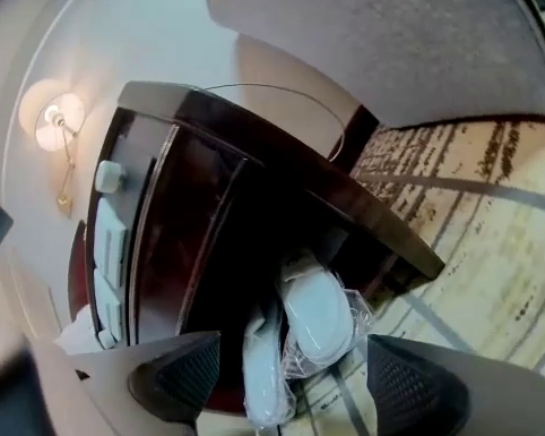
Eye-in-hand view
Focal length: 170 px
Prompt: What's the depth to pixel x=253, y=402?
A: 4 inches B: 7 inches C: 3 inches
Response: B

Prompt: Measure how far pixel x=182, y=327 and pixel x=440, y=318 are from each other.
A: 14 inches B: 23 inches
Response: A

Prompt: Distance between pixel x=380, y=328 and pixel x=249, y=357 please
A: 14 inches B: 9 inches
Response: B

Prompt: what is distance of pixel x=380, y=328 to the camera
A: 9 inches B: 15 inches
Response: A

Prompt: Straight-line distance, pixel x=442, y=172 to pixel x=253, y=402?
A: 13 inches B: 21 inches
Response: B

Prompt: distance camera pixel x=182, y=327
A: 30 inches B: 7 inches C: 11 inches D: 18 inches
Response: B

